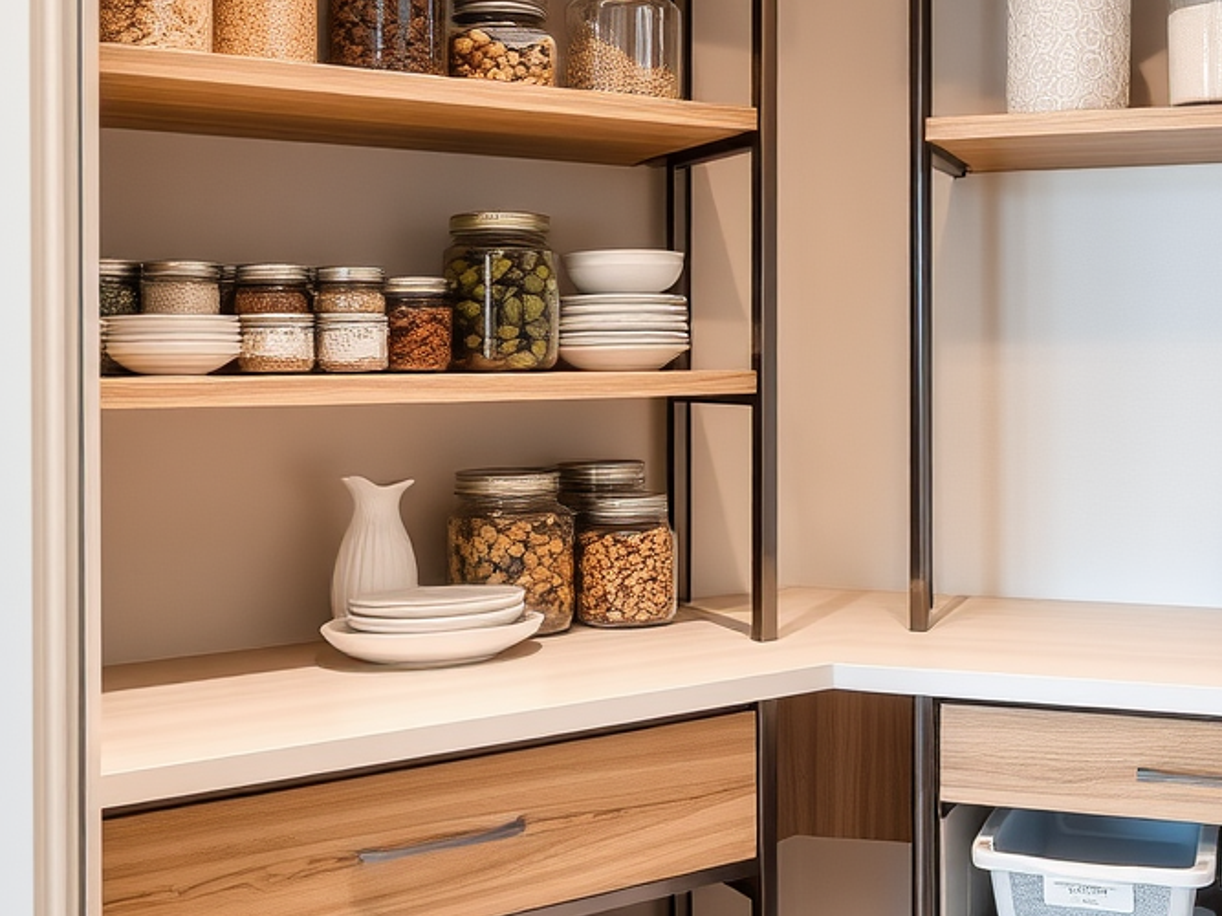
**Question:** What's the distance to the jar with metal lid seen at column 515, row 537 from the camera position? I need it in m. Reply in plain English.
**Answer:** Seen from the camera, the jar with metal lid seen at column 515, row 537 lies at a depth of 2.27 m.

